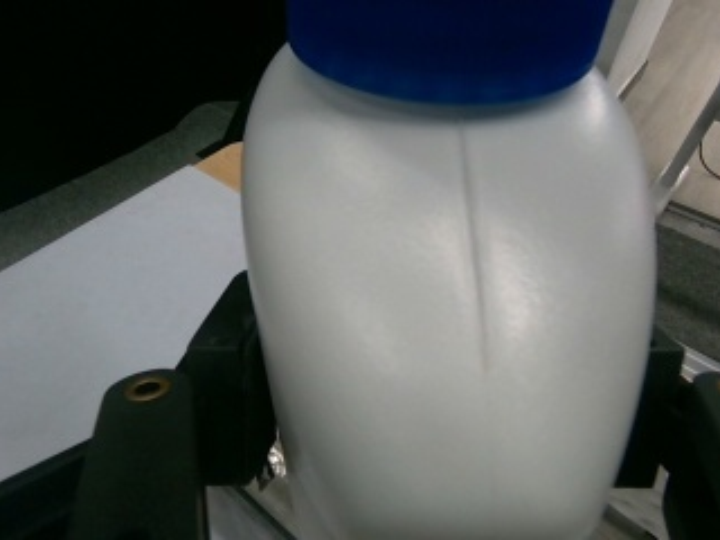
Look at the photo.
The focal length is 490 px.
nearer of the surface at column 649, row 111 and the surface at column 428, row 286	surface at column 428, row 286
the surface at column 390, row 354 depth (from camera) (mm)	61
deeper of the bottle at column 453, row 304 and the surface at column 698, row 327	surface at column 698, row 327
